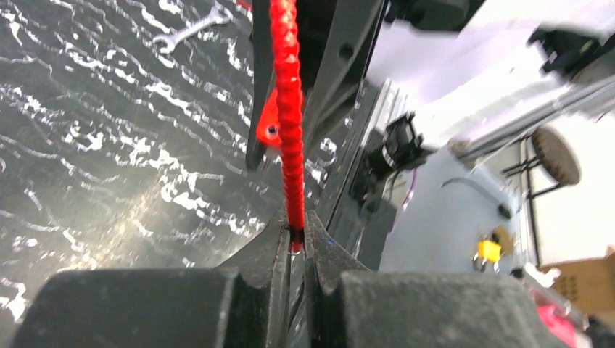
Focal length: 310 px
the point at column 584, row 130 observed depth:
239 cm
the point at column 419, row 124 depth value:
53 cm
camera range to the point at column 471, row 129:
49 cm
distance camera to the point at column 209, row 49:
56 cm
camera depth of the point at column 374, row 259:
56 cm
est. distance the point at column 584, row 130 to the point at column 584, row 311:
143 cm
